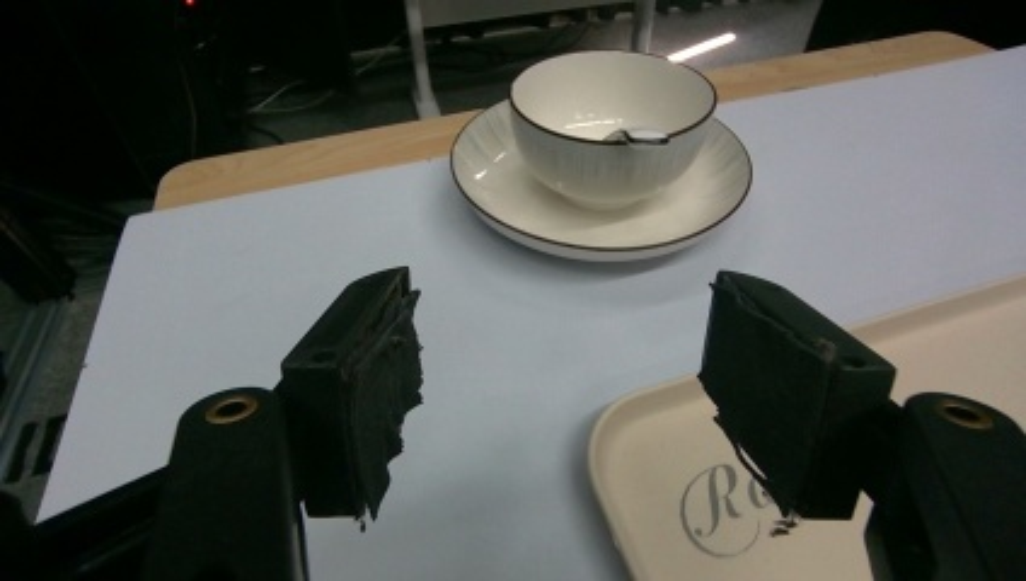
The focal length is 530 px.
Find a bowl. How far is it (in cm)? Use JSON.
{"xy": [613, 107], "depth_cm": 34.0}
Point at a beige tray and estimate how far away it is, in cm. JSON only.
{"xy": [693, 516], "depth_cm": 19.9}
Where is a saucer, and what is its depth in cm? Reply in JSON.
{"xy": [647, 231], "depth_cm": 30.7}
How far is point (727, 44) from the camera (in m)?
1.961
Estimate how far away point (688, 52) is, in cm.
191.9
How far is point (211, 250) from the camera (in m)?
0.319
